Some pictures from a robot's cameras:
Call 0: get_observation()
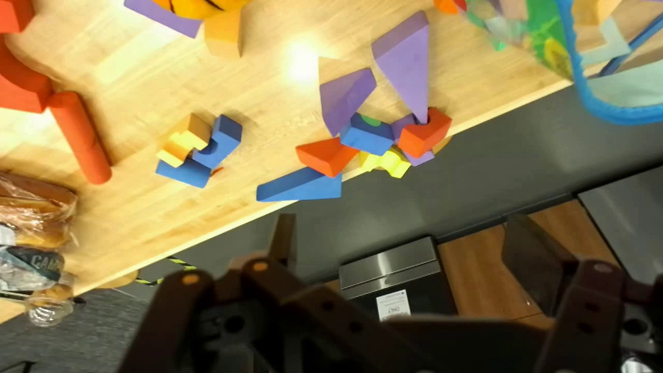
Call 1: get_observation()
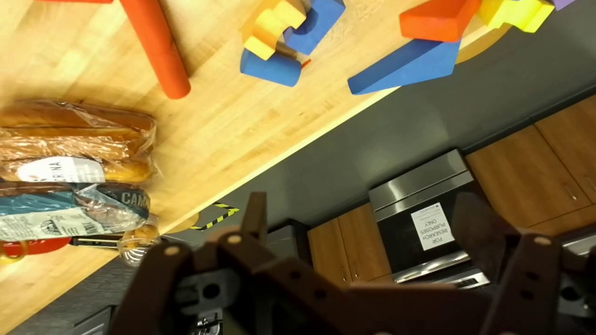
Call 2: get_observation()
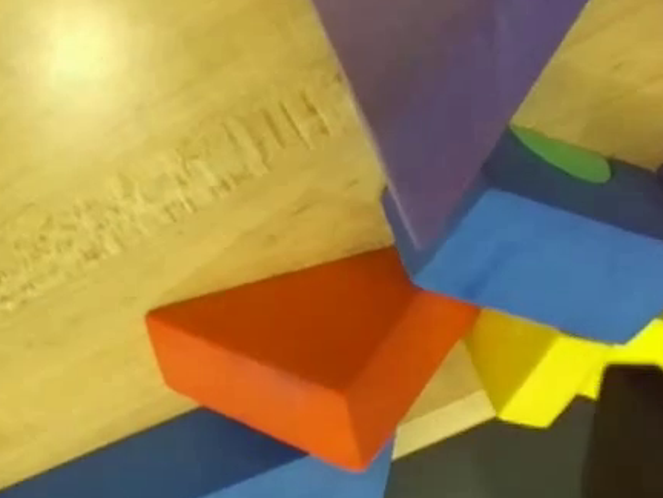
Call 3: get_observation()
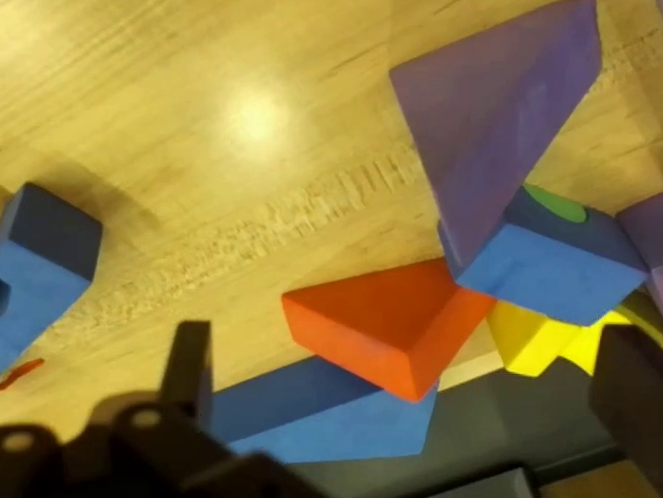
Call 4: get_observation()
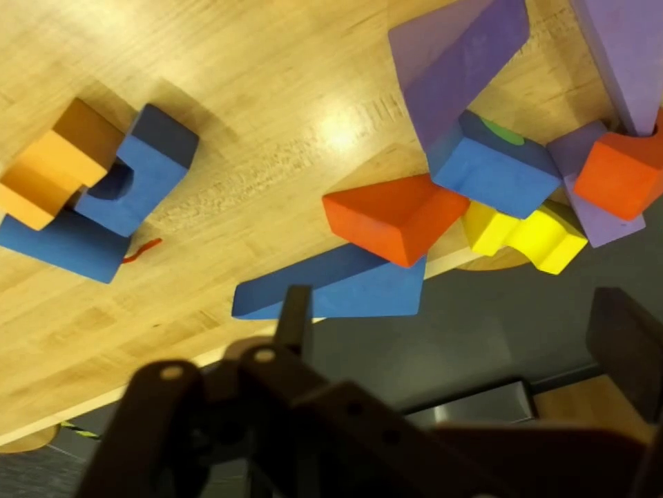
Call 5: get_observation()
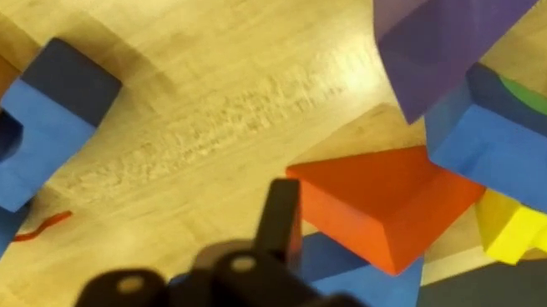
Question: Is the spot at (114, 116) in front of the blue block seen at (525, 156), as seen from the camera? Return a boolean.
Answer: false

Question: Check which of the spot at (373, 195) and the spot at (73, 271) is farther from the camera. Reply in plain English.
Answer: As for the spot at (373, 195) and the spot at (73, 271), the farther away is the spot at (73, 271).

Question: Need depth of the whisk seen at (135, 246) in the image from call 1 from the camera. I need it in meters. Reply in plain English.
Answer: Looking through the camera, the whisk seen at (135, 246) in the image from call 1 is about 0.72m away.

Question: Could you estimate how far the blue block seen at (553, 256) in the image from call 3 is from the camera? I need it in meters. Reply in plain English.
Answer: Looking through the camera, the blue block seen at (553, 256) in the image from call 3 is about 0.29m away.

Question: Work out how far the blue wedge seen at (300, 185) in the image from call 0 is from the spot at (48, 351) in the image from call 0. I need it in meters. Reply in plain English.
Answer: The real-world distance between the blue wedge seen at (300, 185) in the image from call 0 and the spot at (48, 351) in the image from call 0 is approximately 4.31m.

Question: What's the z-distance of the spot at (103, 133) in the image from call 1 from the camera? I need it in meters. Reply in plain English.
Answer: The estimated depth of the spot at (103, 133) in the image from call 1 from the camera is 0.46m.

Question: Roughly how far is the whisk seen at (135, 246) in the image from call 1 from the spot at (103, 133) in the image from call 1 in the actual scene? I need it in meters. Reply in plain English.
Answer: The distance separating the whisk seen at (135, 246) in the image from call 1 and the spot at (103, 133) in the image from call 1 is roughly 0.34m.

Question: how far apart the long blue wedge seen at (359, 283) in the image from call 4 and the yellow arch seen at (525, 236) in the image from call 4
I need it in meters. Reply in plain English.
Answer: The long blue wedge seen at (359, 283) in the image from call 4 and the yellow arch seen at (525, 236) in the image from call 4 sit about 0.13m from each other.

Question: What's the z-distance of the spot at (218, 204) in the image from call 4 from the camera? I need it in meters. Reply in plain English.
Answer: The estimated depth of the spot at (218, 204) in the image from call 4 from the camera is 0.37m.

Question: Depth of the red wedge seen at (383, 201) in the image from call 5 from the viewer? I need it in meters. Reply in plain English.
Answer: The distance between the camera and the red wedge seen at (383, 201) in the image from call 5 comes out to 0.29m.

